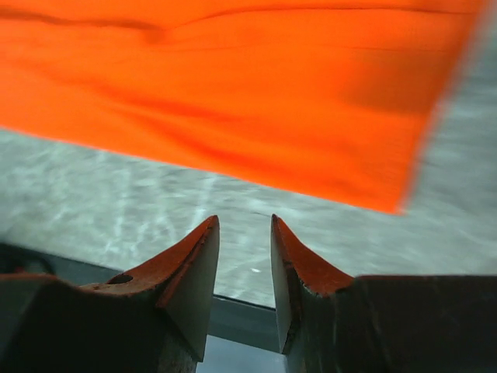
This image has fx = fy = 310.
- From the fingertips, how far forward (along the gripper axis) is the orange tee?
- 89mm
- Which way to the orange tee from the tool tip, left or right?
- Right
